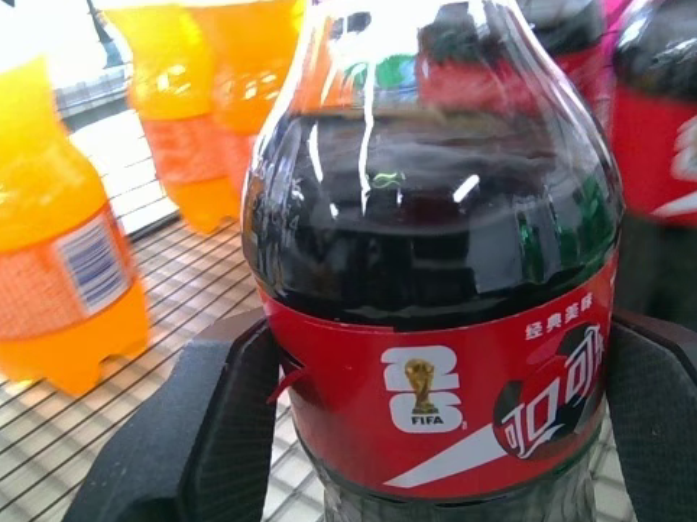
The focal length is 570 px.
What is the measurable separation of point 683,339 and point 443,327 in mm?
36

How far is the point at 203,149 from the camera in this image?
29.6cm

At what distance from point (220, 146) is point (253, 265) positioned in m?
0.20

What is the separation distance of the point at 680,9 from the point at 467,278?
11.4cm

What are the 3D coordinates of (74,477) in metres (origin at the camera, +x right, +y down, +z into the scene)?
(-0.092, 0.073, 0.192)

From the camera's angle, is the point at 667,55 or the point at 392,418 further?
the point at 667,55

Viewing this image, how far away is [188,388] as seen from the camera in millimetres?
74

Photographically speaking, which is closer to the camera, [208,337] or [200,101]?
[208,337]

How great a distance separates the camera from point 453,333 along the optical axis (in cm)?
7.2

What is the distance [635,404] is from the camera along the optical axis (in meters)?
0.08

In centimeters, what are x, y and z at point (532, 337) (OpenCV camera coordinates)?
(2.4, 1.0, 7.3)

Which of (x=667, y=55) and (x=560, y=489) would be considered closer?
(x=560, y=489)

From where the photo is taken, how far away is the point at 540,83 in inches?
3.20

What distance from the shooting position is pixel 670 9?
140 mm

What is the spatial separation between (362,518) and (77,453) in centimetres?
14.3

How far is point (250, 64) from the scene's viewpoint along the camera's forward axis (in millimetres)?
249

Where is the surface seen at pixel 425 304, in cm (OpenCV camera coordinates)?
(1.0, 0.5, 7.1)

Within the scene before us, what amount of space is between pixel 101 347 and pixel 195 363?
0.16m

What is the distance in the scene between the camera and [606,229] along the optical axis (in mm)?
78

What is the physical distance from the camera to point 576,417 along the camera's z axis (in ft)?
0.28

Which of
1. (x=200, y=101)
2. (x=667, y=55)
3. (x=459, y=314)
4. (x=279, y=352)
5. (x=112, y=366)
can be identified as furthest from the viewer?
(x=200, y=101)

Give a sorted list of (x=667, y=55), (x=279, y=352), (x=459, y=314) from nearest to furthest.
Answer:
(x=459, y=314)
(x=279, y=352)
(x=667, y=55)

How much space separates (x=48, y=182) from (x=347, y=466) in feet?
0.52
